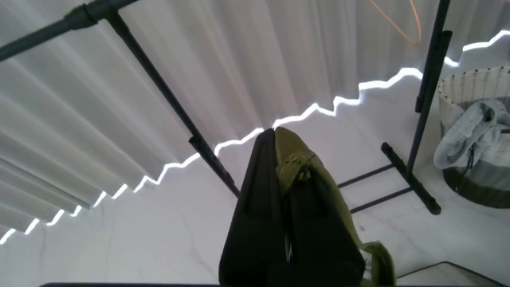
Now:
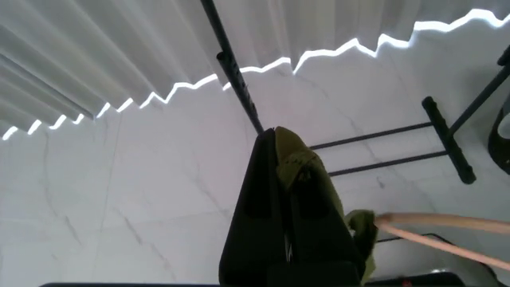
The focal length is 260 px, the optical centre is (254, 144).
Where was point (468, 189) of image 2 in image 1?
[438, 219]
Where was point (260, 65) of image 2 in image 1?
[238, 138]
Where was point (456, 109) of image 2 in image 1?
[410, 149]
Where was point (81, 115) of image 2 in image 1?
[79, 207]
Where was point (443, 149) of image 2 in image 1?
[408, 186]
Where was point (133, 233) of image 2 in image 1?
out of view
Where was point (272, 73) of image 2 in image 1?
[250, 143]
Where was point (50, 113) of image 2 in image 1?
[48, 210]
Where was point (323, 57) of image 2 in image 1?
[292, 123]
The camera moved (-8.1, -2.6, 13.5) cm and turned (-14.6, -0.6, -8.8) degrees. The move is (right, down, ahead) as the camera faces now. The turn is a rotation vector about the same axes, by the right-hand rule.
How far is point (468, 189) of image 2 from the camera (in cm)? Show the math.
In image 1: (438, 219)
Lens distortion: small
With the camera's turn undone = (438, 219) rotated by (14.6, 0.6, 8.8) degrees = (424, 177)
Parallax in x = 424 - 468 = -44 px
Pixels from centre = 424 - 254 = 170 px
Depth = (focal length * move right - pixels from centre * move ahead) / parallax = (260 * (-8.1) - 170 * 13.5) / (-44) = (-2106 - 2295) / (-44) = -4401 / (-44) = 100.0 cm
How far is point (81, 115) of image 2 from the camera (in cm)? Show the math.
In image 1: (79, 207)
Lens distortion: small
With the camera's turn undone = (79, 207) rotated by (14.6, 0.6, 8.8) degrees = (83, 113)
Parallax in x = 83 - 81 = 2 px, too small to triangulate
Estimated depth ~ 166.9 cm
